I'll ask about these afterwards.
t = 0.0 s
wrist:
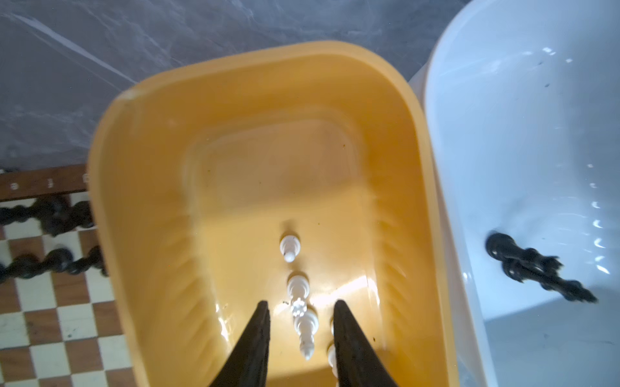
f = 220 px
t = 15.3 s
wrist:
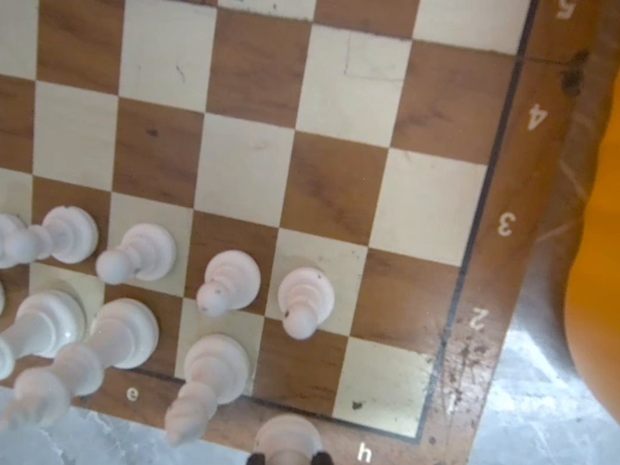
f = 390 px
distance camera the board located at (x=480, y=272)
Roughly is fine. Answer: It's about 109 mm away.
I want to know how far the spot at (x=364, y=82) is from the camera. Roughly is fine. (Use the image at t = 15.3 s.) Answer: That's 105 mm.
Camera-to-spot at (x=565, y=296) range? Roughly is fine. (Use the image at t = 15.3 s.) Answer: 123 mm or so.
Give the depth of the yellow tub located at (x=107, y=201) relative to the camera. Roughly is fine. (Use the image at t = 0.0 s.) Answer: Maybe 106 mm.
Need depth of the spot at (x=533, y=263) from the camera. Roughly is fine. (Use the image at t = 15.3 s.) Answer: The camera is 123 mm from the spot at (x=533, y=263).
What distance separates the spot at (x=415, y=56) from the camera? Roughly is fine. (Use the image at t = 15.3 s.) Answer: About 103 mm from the camera.
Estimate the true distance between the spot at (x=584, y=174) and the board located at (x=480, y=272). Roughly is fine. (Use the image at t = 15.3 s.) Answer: About 43 mm.
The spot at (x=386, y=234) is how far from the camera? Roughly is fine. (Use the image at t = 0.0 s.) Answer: Estimated at 157 mm.
